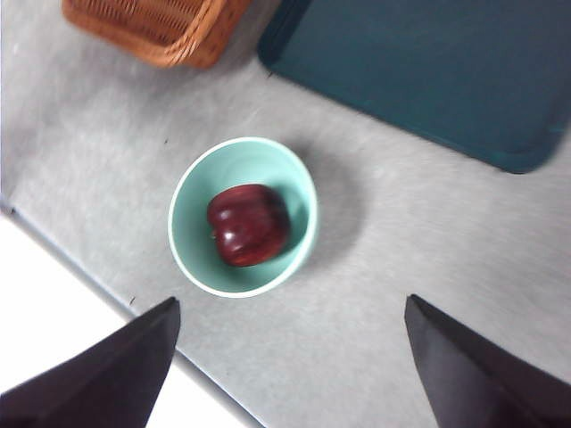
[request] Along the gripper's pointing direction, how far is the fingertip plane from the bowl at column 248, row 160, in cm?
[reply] 20.3 centimetres
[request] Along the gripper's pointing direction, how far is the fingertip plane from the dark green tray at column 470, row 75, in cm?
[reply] 22.3 centimetres
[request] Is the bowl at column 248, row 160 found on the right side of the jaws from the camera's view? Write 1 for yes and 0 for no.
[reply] 0
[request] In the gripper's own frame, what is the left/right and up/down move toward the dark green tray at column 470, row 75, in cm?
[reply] Right 13.6 centimetres / up 5.8 centimetres
